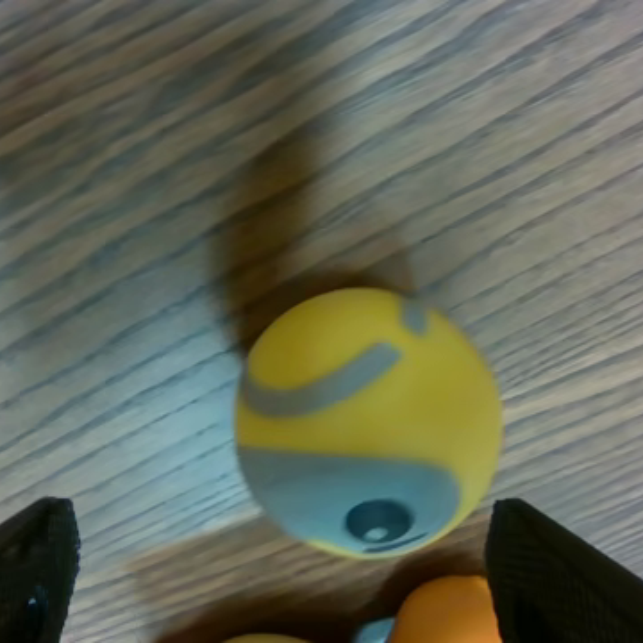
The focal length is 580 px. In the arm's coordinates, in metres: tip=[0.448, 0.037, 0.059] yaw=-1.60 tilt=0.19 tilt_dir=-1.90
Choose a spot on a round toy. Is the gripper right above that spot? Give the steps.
Round toy: pixel (370, 413)
Spot straight below the gripper: (251, 443)
Offset right in the image ~ 0.021 m
Offset up in the image ~ 0.012 m
Image right, in the arm's axes = (cos(yaw), sin(yaw)) = (cos(-1.60), sin(-1.60)) = (-0.029, -1.000)
Image up, in the arm's axes = (-sin(yaw), cos(yaw)) = (1.000, -0.029)
Move = offset right * image right + offset up * image up = 0.021 * (-0.029, -1.000) + 0.012 * (1.000, -0.029) = (0.011, -0.021) m
Goal = tip + move = (0.448, 0.037) + (0.011, -0.021) = (0.459, 0.016) m
Distance to move = sqrt(0.011**2 + (-0.021)**2) = 0.024 m
Lined up (within 0.02 m)? 0.024 >= 0.02, so no
